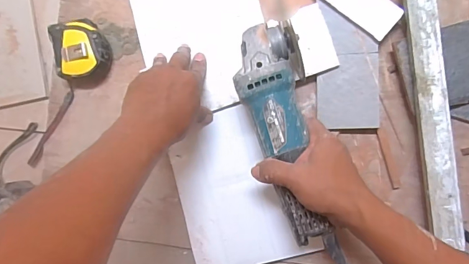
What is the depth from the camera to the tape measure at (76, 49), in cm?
50.5
